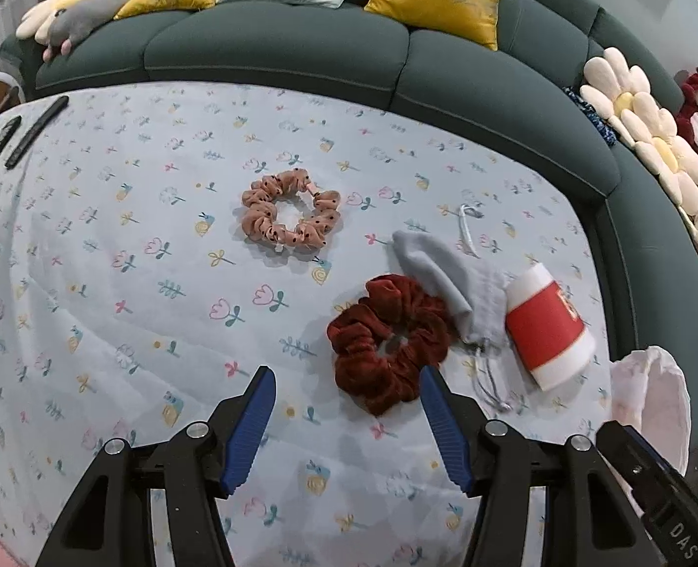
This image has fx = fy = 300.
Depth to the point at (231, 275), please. 0.199 metres.
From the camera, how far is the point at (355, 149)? It's about 0.275 metres away.
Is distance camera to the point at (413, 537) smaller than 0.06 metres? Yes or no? no
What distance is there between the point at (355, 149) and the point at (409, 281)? I'd say 0.157 metres.
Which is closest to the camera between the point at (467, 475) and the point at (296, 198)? The point at (467, 475), I think.
